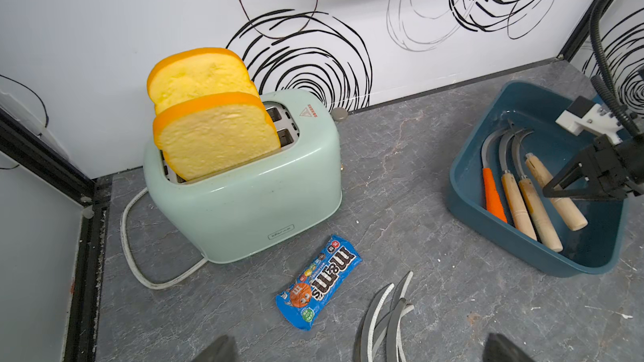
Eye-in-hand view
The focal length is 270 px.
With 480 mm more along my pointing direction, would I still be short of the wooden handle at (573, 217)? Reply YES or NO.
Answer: NO.
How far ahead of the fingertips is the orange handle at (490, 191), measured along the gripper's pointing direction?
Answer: 360 mm.
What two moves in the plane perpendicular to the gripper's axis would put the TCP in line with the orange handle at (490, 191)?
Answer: Right by 232 mm; down by 124 mm.
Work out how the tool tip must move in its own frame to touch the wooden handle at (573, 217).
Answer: Right by 319 mm; down by 124 mm; forward by 278 mm.
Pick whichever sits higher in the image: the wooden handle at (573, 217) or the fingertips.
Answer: The wooden handle at (573, 217).
